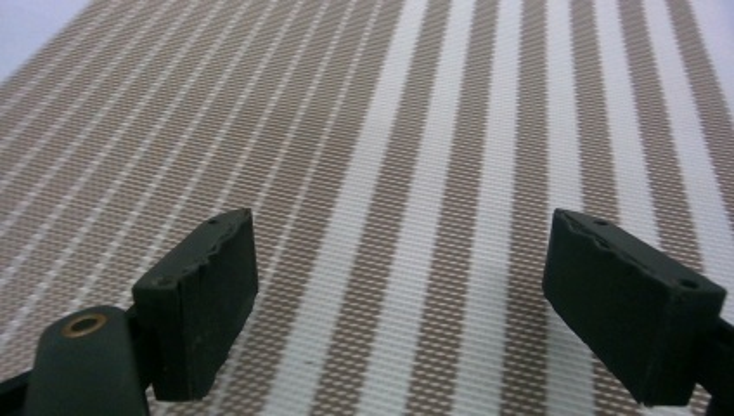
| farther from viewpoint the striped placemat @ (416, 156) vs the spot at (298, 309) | the striped placemat @ (416, 156) |
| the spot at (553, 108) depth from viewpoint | 15 cm |
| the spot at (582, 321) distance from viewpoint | 8 cm |
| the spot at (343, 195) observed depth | 13 cm |
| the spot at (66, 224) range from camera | 12 cm |
